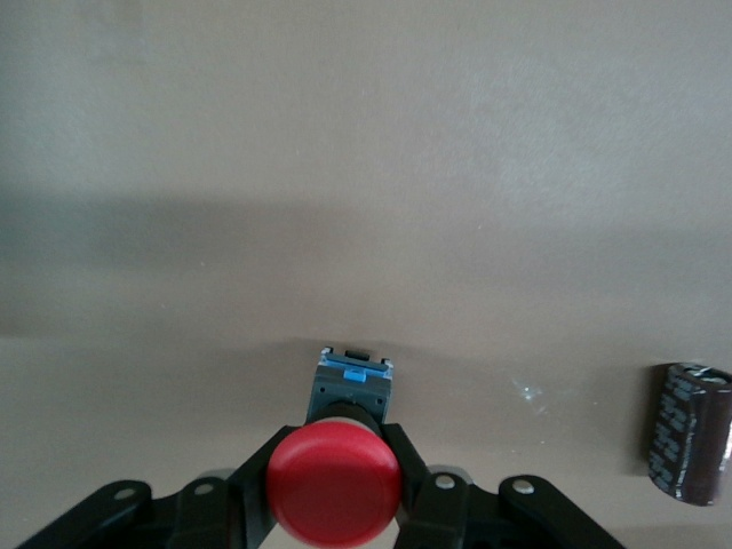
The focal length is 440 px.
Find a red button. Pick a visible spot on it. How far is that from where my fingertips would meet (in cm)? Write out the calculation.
Where the fingertips would meet: at (341, 447), depth ~ 16.4 cm
Red button: at (334, 475), depth ~ 12.0 cm
Forward = object depth - fingertip depth = 12.0 - 16.4 = -4.4 cm
Right of the fingertips ~ 0.1 cm
Down from the fingertips ~ -0.9 cm
Straight-line distance = sqrt(forward**2 + right**2 + down**2) = sqrt((-4.4)**2 + 0.1**2 + (-0.9)**2) = 4.5 cm
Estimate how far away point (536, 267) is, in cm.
20.6
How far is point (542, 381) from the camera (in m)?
0.22
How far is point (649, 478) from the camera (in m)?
0.23
